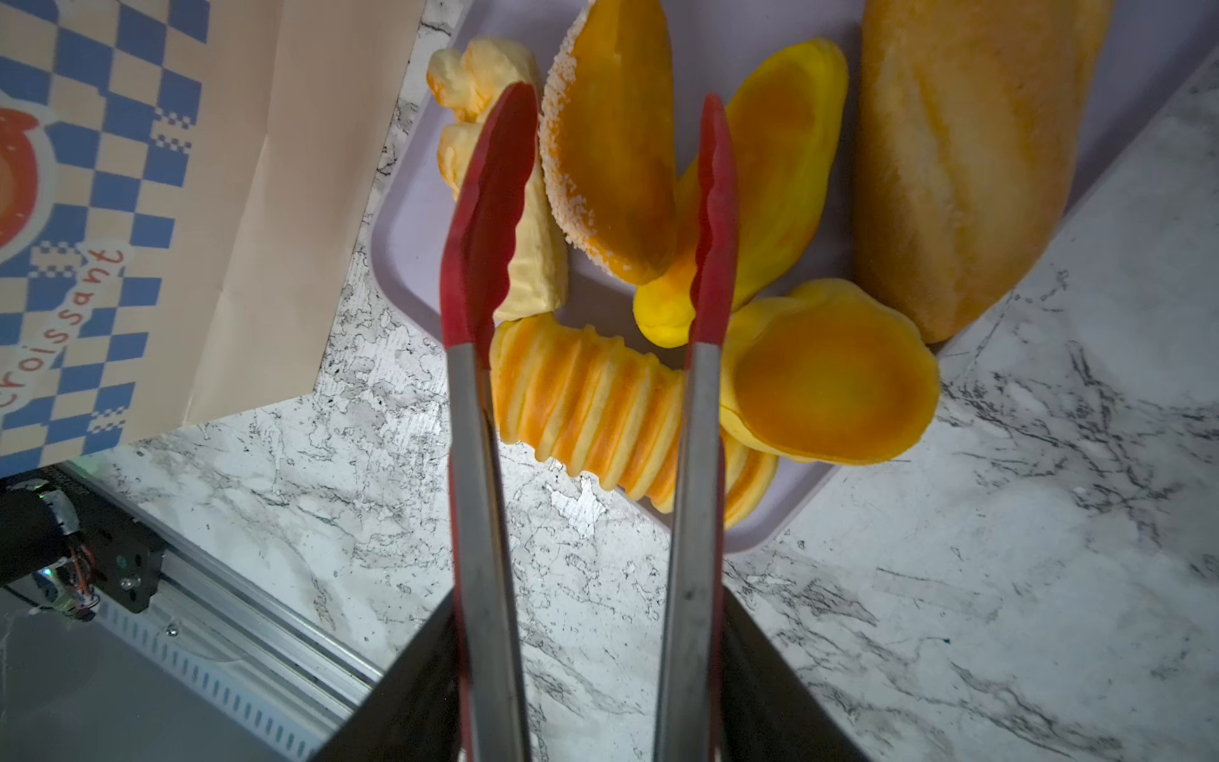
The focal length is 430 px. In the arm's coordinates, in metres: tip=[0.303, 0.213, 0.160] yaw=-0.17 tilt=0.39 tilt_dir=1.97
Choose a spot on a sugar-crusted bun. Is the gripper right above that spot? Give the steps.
Sugar-crusted bun: at (613, 145)
Going straight down, the gripper lands at: (634, 454)
Error right in the image ≈ -0.005 m
Error up in the image ≈ 0.114 m
Image right, in the arm's axes = (cos(yaw), sin(yaw)) = (cos(-0.17), sin(-0.17)) = (0.986, -0.169)
Image up, in the arm's axes = (-sin(yaw), cos(yaw)) = (0.169, 0.986)
Move = error right × image right + error up × image up = -0.005 × (0.986, -0.169) + 0.114 × (0.169, 0.986) = (0.014, 0.113) m
New position = tip + move = (0.303, 0.213) + (0.014, 0.113) = (0.317, 0.326) m
Distance to move = √(0.014² + 0.113²) = 0.114 m
Lined up (within 0.02 m)? 0.114 ≥ 0.02, so no
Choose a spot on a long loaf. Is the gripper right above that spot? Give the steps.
Long loaf: at (976, 166)
Going straight down, the gripper lands at: (634, 454)
Error right in the image ≈ 0.117 m
Error up in the image ≈ 0.105 m
Image right, in the arm's axes = (cos(yaw), sin(yaw)) = (cos(-0.17), sin(-0.17)) = (0.986, -0.169)
Image up, in the arm's axes = (-sin(yaw), cos(yaw)) = (0.169, 0.986)
Move = error right × image right + error up × image up = 0.117 × (0.986, -0.169) + 0.105 × (0.169, 0.986) = (0.133, 0.084) m
New position = tip + move = (0.303, 0.213) + (0.133, 0.084) = (0.436, 0.297) m
Distance to move = √(0.133² + 0.084²) = 0.157 m
Lined up (within 0.02 m)? 0.157 ≥ 0.02, so no
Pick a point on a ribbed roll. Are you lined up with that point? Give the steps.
Ribbed roll: at (588, 408)
Going straight down, the gripper lands at: (634, 454)
Error right in the image ≈ -0.020 m
Error up in the image ≈ 0.019 m
Image right, in the arm's axes = (cos(yaw), sin(yaw)) = (cos(-0.17), sin(-0.17)) = (0.986, -0.169)
Image up, in the arm's axes = (-sin(yaw), cos(yaw)) = (0.169, 0.986)
Move = error right × image right + error up × image up = -0.020 × (0.986, -0.169) + 0.019 × (0.169, 0.986) = (-0.017, 0.022) m
New position = tip + move = (0.303, 0.213) + (-0.017, 0.022) = (0.286, 0.235) m
Distance to move = √((-0.017)² + 0.022²) = 0.028 m
Lined up (within 0.02 m)? 0.028 ≥ 0.02, so no
